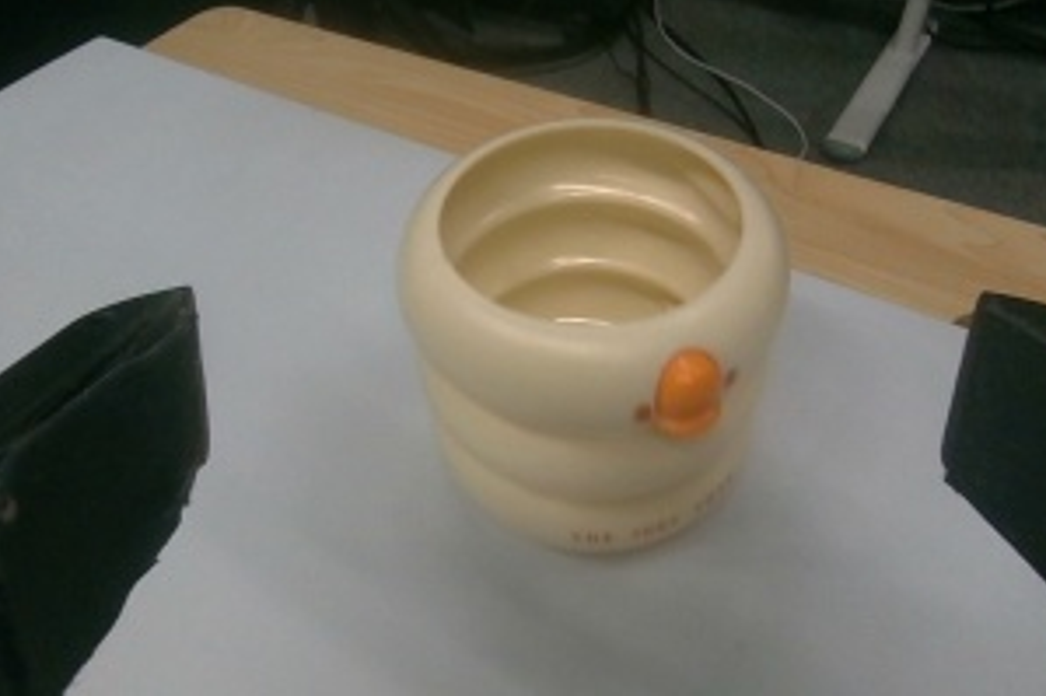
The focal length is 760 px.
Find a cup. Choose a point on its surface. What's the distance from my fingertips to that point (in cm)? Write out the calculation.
Where the fingertips would meet: pixel (555, 334), depth ≈ 11.2 cm
Cup: pixel (596, 267), depth ≈ 23.3 cm
Forward = object depth − fingertip depth = 23.3 − 11.2 = 12.1 cm
Right of the fingertips ≈ 2.2 cm
Down from the fingertips ≈ -1.2 cm
Straight-line distance = √(forward² + right² + down²) = √(12.1² + 2.2² + (-1.2)²) = 12.4 cm
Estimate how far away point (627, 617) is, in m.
0.219
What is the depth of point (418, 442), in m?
0.267
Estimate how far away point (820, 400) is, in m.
0.264
